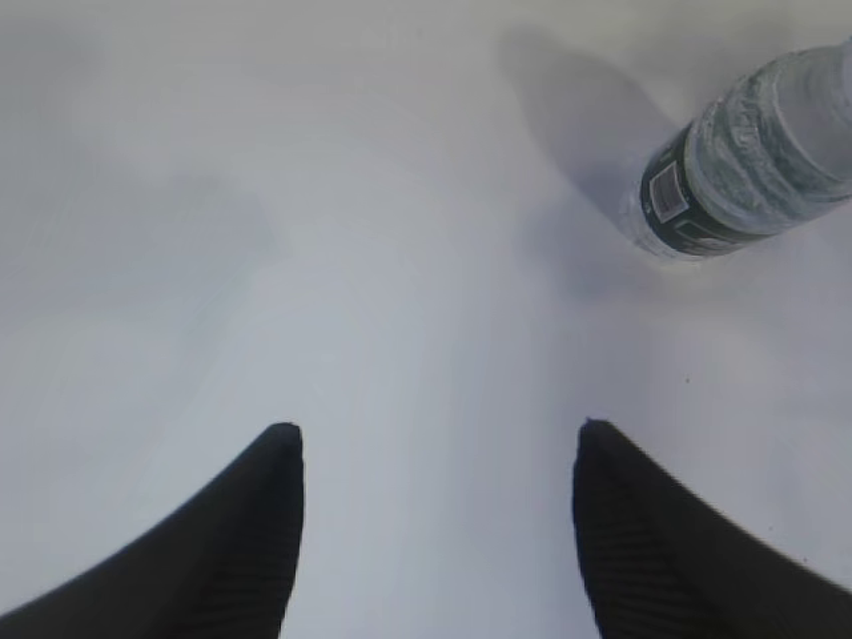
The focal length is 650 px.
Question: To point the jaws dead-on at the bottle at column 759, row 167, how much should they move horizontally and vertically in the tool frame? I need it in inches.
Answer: You'd move 4.4 inches to the right and 1.3 inches up.

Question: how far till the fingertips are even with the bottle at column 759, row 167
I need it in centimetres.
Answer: The bottle at column 759, row 167 is 13.0 centimetres ahead.

